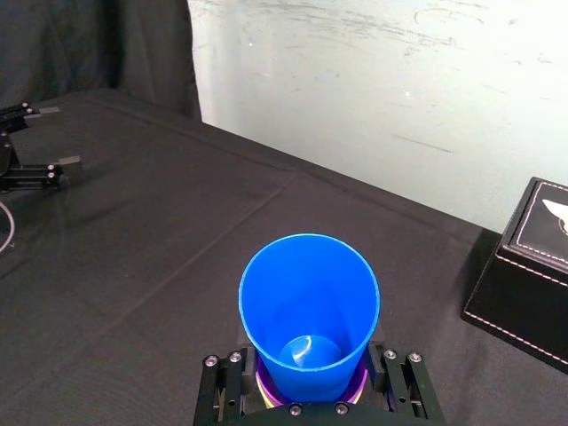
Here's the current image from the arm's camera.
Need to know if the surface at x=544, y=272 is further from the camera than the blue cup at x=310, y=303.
Yes.
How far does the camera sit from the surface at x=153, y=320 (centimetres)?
Close to 32.4 cm.
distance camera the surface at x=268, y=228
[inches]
I'd say 16.7 in.
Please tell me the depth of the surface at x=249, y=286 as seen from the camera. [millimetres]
165 mm.
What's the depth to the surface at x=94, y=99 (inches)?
29.1 in, roughly.
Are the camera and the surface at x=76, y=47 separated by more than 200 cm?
No.
